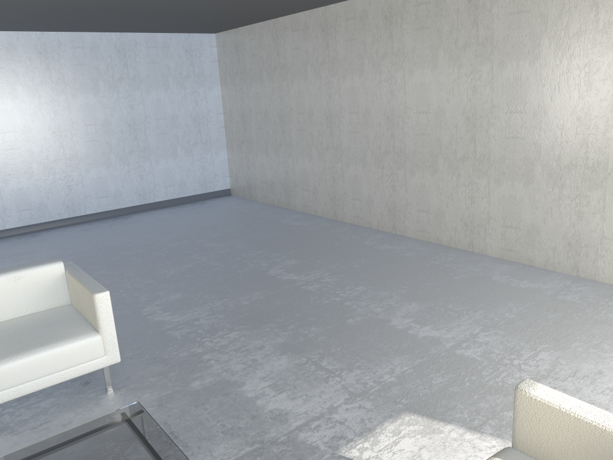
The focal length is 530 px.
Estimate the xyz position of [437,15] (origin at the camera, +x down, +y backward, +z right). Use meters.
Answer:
(-1.97, -4.87, 1.21)

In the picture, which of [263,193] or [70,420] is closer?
[70,420]

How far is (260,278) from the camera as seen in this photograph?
4.75 metres

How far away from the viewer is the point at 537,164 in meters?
4.40

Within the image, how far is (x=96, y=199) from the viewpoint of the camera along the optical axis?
291 inches

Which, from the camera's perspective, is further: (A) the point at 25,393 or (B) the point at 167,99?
(B) the point at 167,99

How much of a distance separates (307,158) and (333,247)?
69.0 inches

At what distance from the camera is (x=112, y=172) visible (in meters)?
7.47

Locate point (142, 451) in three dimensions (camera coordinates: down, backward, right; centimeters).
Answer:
(92, -222, -69)

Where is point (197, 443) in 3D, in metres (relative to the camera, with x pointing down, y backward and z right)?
(1.02, -2.54, -0.52)

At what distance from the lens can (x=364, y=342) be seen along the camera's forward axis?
3443mm

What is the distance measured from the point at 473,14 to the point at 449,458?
3.73 metres

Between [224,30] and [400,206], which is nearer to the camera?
[400,206]

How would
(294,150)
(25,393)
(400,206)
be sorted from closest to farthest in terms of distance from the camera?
(25,393), (400,206), (294,150)

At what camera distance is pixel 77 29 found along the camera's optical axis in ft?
21.7

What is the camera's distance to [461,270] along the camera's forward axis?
182 inches

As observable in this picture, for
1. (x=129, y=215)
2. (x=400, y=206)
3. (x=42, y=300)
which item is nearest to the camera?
(x=42, y=300)

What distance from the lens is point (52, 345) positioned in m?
2.82

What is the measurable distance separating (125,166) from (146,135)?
545mm

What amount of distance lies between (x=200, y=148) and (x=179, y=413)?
5953 millimetres

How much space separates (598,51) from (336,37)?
2.91m

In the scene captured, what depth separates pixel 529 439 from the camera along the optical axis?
5.86 ft

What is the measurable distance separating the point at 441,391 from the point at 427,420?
0.93 feet
